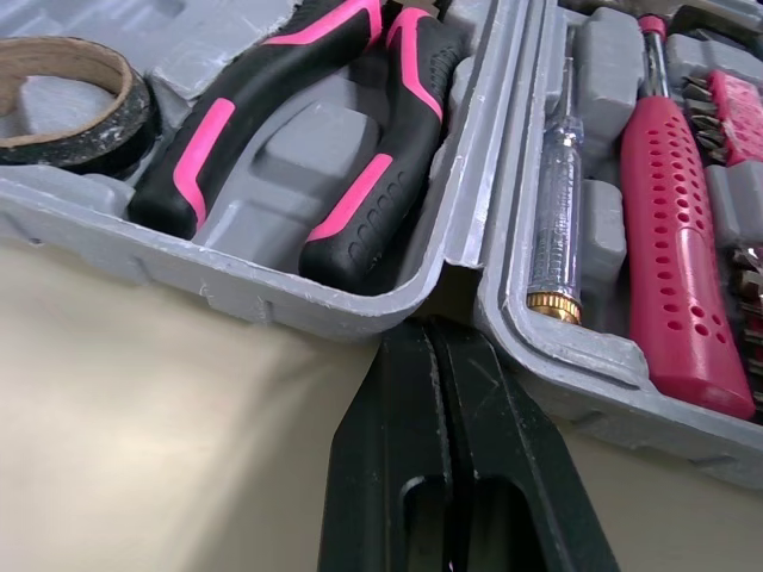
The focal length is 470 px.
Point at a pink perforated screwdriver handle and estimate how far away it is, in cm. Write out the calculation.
Pixel: (686, 228)
Endpoints: (630, 272), (713, 254)
Span in pixels = sqrt((713 - 630)^2 + (272 - 254)^2) = 85 px
Physical span ≈ 1.9 cm
Distance = focal length * physical span / span in pixels = 470 * 1.9 / 85 = 10.5 cm
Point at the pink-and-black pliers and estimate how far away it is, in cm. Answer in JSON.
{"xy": [377, 193], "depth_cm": 8.8}
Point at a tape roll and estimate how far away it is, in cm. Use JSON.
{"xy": [66, 100], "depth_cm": 9.5}
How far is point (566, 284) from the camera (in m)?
0.090
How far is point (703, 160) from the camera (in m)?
0.134
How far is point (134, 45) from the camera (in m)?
0.114
